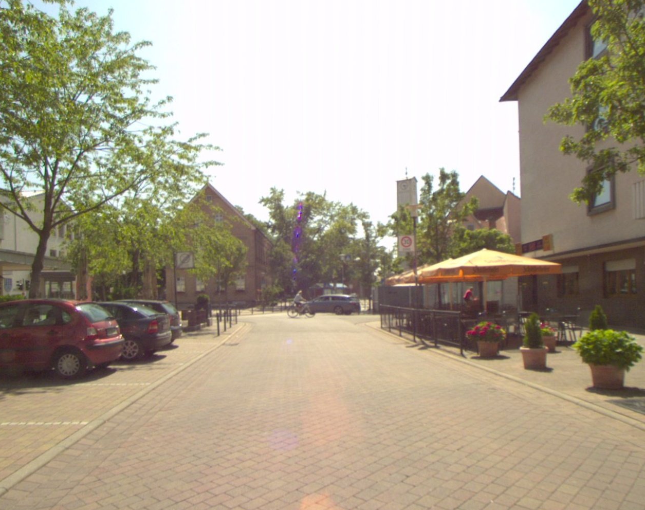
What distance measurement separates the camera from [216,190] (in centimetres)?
5802

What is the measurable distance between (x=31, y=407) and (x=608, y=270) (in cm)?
1889

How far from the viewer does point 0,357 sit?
316 inches

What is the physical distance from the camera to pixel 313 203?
190ft

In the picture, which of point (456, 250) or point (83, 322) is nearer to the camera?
point (83, 322)

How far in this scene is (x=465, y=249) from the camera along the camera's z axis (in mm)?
22570

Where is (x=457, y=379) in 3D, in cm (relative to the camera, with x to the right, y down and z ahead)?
(247, 230, 864)

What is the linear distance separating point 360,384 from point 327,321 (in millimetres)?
16973

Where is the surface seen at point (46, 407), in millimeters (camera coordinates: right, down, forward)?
(-4140, 2280, 6577)

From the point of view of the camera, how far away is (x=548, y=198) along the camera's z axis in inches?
908

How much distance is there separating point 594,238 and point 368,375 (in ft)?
46.4

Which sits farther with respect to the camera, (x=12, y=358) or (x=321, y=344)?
(x=321, y=344)

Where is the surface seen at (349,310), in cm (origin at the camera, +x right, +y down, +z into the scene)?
(178, 391, 3274)

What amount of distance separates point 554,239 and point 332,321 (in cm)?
1115

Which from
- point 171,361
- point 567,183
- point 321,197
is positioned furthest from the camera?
point 321,197

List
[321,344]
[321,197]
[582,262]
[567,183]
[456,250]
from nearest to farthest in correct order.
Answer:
[321,344]
[582,262]
[567,183]
[456,250]
[321,197]

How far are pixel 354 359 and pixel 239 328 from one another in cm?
1171

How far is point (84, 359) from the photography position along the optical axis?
814 centimetres

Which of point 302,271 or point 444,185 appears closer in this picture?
point 444,185

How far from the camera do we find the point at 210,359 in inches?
483

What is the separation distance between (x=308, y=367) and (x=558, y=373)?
16.2 ft

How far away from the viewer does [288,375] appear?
362 inches

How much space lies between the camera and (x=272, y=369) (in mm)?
10061
